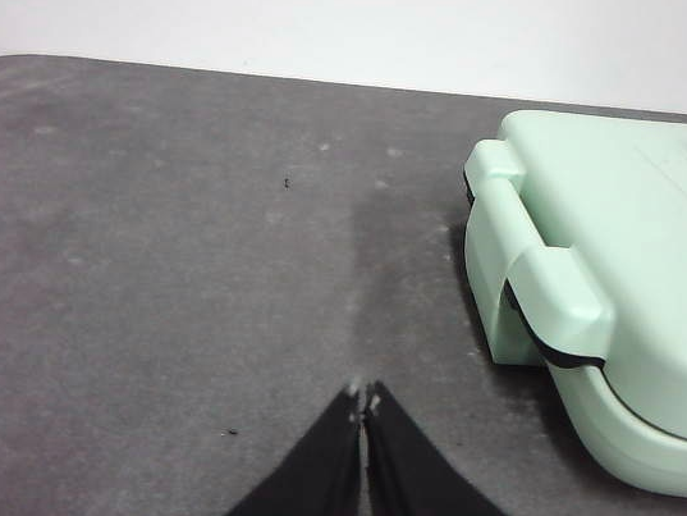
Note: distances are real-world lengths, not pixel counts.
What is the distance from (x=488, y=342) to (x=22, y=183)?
0.34m

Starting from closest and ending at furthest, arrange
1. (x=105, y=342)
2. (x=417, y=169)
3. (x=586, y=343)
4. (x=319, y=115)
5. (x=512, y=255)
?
(x=586, y=343), (x=512, y=255), (x=105, y=342), (x=417, y=169), (x=319, y=115)

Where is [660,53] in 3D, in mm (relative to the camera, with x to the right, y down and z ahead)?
(375, -242, 680)

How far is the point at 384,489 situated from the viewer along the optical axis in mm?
92

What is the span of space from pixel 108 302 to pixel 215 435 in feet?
0.36

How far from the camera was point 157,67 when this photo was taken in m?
0.67

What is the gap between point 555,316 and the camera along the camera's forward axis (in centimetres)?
22.2

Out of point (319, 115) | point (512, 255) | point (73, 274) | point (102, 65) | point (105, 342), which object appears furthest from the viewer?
point (102, 65)

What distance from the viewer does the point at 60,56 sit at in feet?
2.20

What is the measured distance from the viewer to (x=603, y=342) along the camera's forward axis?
0.22 meters

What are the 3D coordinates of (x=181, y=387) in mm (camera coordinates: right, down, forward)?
(-75, 60, 271)

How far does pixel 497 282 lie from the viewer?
280 mm

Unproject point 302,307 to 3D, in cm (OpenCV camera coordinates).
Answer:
(-2.3, 2.8, 32.8)

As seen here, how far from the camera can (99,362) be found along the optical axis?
0.919ft

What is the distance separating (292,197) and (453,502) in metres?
0.37

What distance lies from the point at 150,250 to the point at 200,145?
16.5 centimetres

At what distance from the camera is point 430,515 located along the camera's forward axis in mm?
73

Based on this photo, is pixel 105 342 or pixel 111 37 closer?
pixel 105 342

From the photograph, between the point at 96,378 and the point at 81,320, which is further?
the point at 81,320

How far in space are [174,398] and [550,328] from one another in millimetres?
166

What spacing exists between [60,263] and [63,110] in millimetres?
250

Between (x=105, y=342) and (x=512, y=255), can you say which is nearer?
(x=512, y=255)

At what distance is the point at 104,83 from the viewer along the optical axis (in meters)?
0.61
